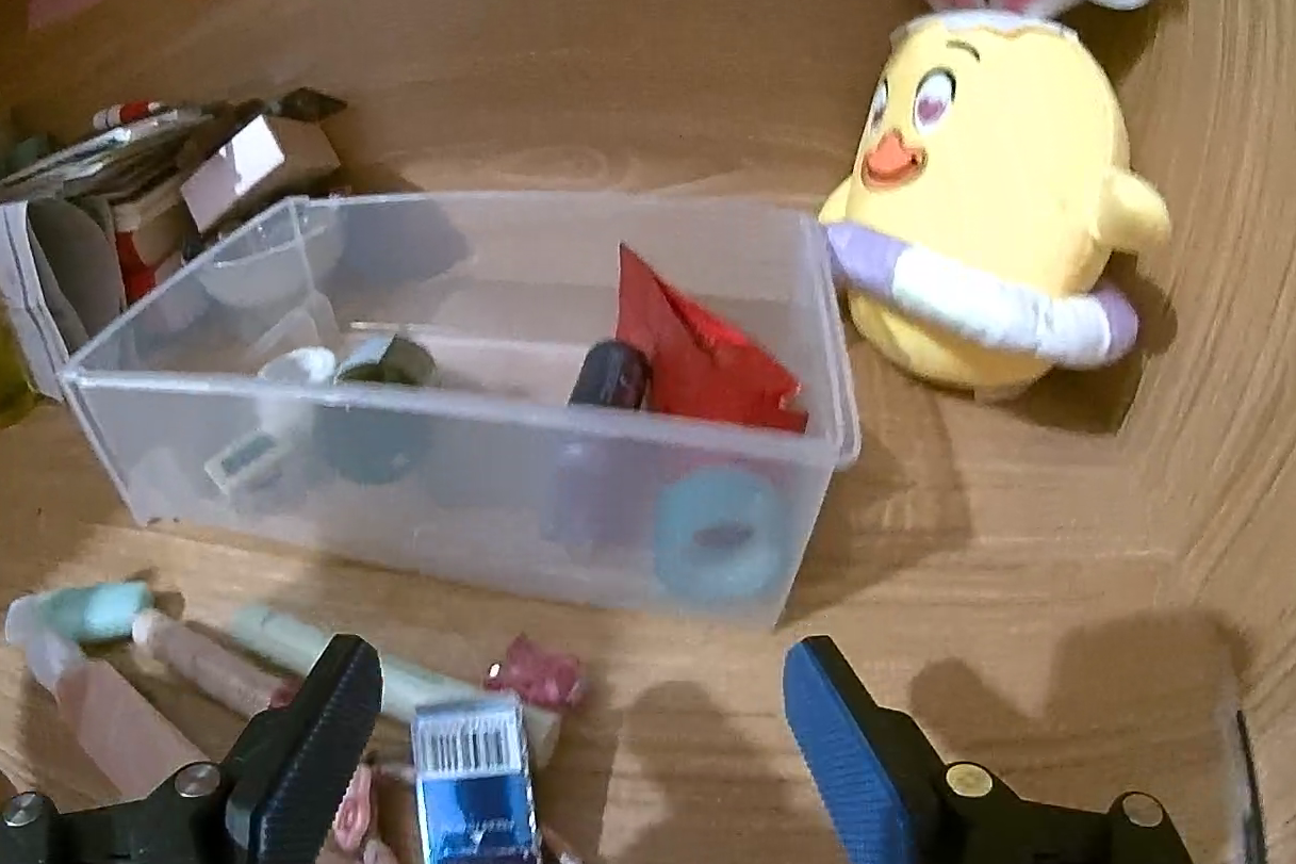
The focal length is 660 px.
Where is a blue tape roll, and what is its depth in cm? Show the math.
Position in the image: (723, 516)
Opposite edges: (655, 535), (785, 535)
Span in the image = 785 - 655 = 130 px
Real span: about 3.3 cm
Distance from the camera = focal length * real span / span in the image = 660 * 3.3 / 130 = 16.8 cm
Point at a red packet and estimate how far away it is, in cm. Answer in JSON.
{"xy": [710, 371], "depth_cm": 19.6}
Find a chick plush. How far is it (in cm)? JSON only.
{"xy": [977, 217], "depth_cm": 19.7}
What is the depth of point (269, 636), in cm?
17.6
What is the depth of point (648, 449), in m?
0.145
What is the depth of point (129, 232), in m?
0.298
